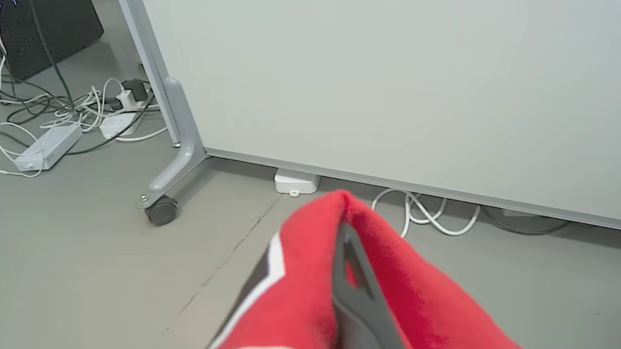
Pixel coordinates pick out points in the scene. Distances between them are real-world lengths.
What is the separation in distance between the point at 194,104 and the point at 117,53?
128.6cm

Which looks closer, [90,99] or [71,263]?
[71,263]

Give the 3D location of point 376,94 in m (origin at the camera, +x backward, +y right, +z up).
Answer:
(-0.663, 0.104, 0.127)

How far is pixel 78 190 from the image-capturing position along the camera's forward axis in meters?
1.008

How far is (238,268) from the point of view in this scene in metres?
0.730

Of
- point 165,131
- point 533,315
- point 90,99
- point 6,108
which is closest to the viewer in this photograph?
point 533,315

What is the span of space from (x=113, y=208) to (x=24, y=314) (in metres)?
0.282

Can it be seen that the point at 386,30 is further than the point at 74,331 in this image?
No

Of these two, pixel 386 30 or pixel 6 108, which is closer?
pixel 386 30

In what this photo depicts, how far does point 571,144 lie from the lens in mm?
570

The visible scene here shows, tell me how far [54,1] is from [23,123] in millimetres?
776

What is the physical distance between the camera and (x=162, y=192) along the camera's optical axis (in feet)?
2.755

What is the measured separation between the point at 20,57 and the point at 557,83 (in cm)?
193.3

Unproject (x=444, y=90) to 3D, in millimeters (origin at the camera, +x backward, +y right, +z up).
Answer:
(-609, 197, 124)

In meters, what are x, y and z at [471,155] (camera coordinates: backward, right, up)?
(-0.651, 0.256, 0.030)

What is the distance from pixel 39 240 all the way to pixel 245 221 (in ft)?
1.462

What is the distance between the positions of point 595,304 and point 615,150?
0.232 metres

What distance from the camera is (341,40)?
637mm

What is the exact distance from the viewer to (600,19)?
18.66 inches

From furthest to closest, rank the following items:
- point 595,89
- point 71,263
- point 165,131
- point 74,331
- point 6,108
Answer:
point 6,108
point 165,131
point 71,263
point 74,331
point 595,89

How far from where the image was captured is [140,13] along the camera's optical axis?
0.780 m

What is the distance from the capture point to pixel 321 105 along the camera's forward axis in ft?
2.378

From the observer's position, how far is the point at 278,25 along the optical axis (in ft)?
2.197
